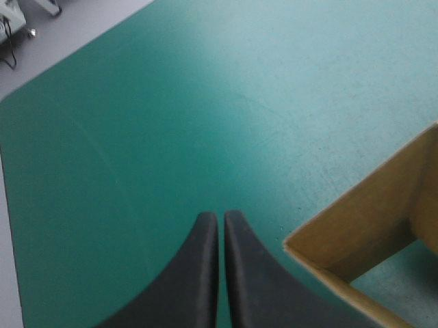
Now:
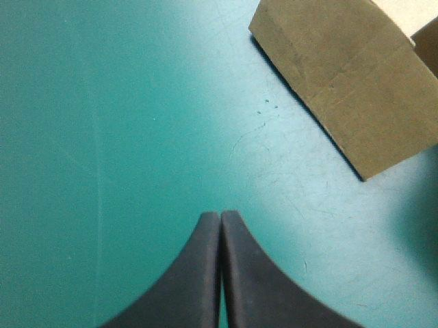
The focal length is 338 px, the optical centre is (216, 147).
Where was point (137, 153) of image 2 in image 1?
hidden
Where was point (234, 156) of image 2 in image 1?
hidden
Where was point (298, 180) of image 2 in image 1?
hidden
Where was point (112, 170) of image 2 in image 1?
hidden
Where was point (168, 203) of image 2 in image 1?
out of view
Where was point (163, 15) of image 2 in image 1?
[184, 169]
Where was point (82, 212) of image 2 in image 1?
out of view
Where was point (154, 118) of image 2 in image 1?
hidden
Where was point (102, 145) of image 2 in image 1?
hidden
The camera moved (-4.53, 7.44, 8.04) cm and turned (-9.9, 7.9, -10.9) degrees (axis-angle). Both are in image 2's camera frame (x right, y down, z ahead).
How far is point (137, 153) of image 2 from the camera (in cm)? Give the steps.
Match in image 1: hidden, so can't triangulate
Depth ≈ 31.7 cm
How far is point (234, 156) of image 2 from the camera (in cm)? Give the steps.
Match in image 1: hidden, so can't triangulate
Depth ≈ 30.2 cm
